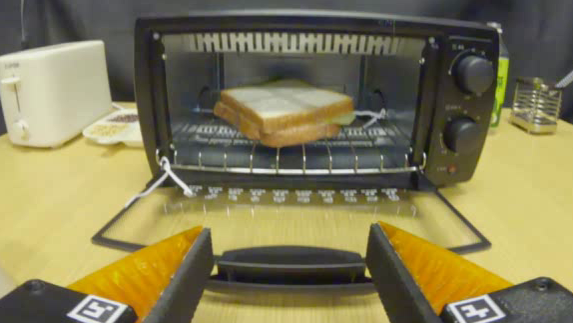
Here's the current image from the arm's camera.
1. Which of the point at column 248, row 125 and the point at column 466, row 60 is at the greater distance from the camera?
The point at column 248, row 125.
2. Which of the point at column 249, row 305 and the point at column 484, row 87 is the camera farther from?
The point at column 484, row 87.
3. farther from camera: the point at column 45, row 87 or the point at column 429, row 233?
The point at column 45, row 87.
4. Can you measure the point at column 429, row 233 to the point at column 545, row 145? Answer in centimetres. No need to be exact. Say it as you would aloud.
Thirty-six centimetres.
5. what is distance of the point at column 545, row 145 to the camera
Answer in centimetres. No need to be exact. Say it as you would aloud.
Forty-two centimetres.
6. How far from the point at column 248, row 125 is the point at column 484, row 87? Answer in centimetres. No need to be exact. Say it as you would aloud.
Twenty-two centimetres.
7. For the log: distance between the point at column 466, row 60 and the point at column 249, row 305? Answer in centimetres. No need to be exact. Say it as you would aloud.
Twenty-eight centimetres.
